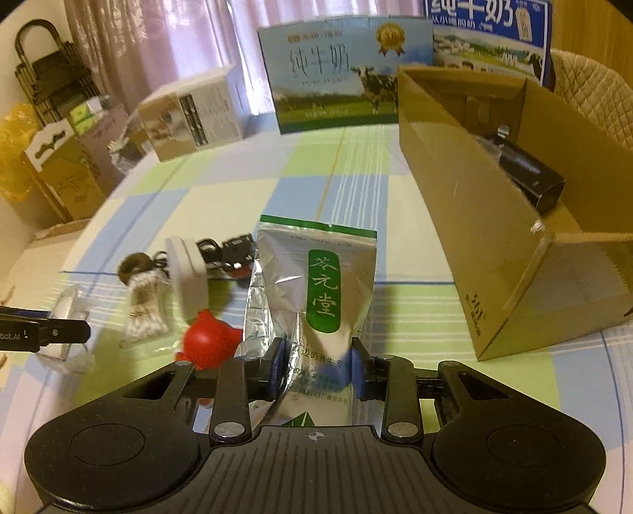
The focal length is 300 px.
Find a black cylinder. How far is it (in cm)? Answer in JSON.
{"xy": [530, 178], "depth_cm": 25.8}
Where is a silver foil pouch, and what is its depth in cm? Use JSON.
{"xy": [328, 293], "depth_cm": 13.3}
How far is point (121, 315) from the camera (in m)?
0.277
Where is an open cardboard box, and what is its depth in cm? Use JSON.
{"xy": [494, 245], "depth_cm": 15.7}
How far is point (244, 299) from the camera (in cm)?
27.0
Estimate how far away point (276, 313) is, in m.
0.132
